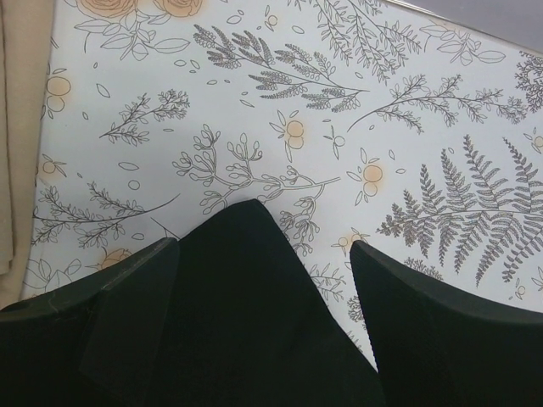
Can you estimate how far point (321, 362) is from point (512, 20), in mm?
256 mm
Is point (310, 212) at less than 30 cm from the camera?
yes
